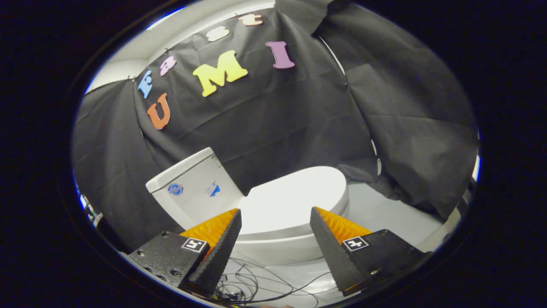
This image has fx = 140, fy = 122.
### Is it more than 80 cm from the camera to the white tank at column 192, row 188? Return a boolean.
false

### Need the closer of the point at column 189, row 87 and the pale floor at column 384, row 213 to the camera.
the pale floor at column 384, row 213

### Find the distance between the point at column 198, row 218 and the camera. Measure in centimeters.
around 36.1 cm

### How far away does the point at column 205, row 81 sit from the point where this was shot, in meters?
around 0.807 m

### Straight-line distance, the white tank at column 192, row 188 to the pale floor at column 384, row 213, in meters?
around 0.991 m

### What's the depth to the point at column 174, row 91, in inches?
around 32.1 in

